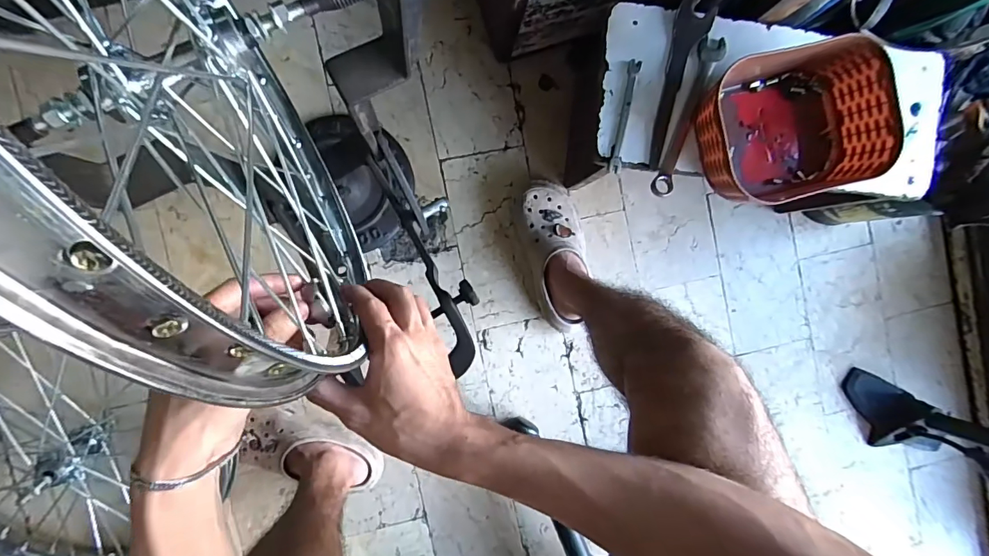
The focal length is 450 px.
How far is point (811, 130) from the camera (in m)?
0.492
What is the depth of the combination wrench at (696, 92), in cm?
55.1
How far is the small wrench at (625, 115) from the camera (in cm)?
54.0
